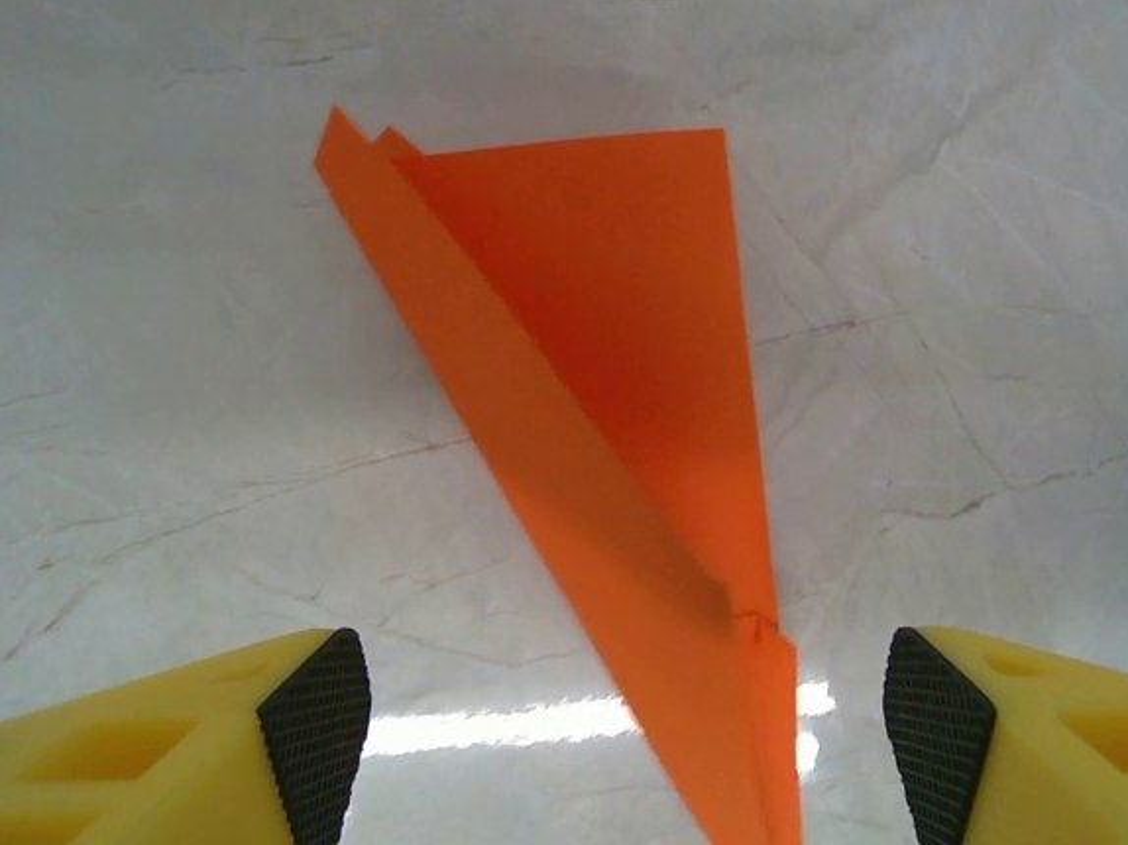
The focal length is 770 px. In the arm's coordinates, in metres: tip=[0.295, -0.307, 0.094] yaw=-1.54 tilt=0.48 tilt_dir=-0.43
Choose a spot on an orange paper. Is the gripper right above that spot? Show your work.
Orange paper: pixel (561, 276)
Going straight down, the gripper lands at: (547, 537)
Gap right in the picture ~ 0.005 m
Gap up in the picture ~ 0.055 m
Picture right, in the arm's axes = (cos(yaw), sin(yaw)) = (cos(-1.54), sin(-1.54)) = (0.031, -1.000)
Picture up, in the arm's axes = (-sin(yaw), cos(yaw)) = (1.000, 0.031)
Move = gap right * picture right + gap up * picture up = 0.005 * (0.031, -1.000) + 0.055 * (1.000, 0.031) = (0.055, -0.003) m
Goal = tip + move = (0.295, -0.307) + (0.055, -0.003) = (0.350, -0.310) m
Distance to move = sqrt(0.055**2 + (-0.003)**2) = 0.055 m
Lined up (within 0.02 m)? 0.055 >= 0.02, so no
